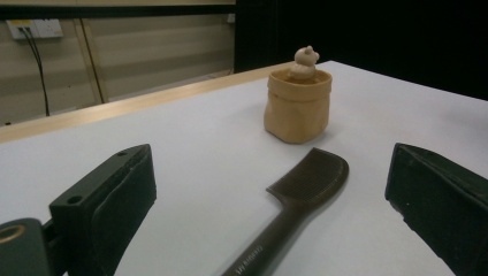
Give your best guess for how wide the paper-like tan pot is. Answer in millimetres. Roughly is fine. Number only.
74
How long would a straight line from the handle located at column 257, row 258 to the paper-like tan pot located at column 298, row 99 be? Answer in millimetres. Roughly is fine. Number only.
174
